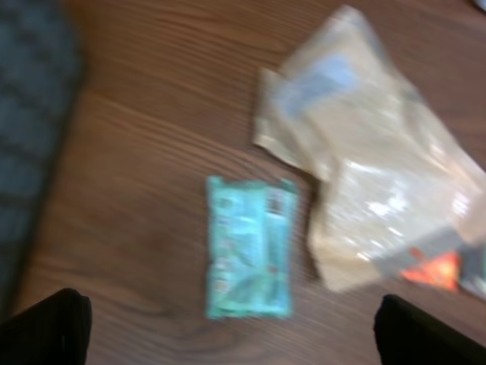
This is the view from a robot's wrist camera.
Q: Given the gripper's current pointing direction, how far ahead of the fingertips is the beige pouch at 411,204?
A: 0.168 meters
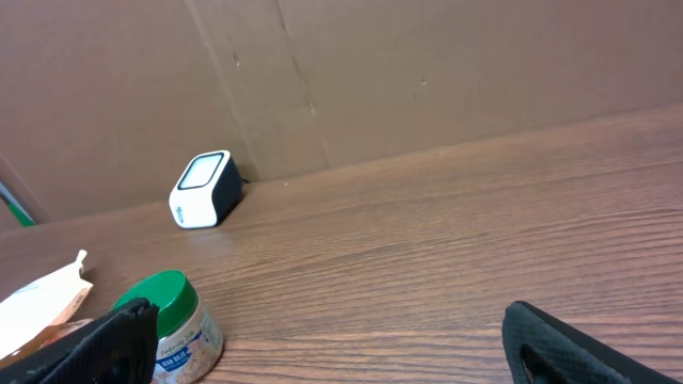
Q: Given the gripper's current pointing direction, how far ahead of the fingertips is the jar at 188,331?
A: 0.141 meters
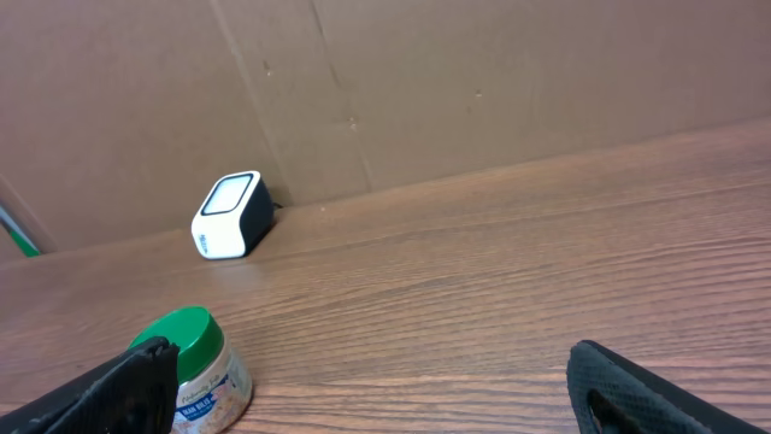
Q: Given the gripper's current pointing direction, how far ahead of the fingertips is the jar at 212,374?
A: 0.141 meters
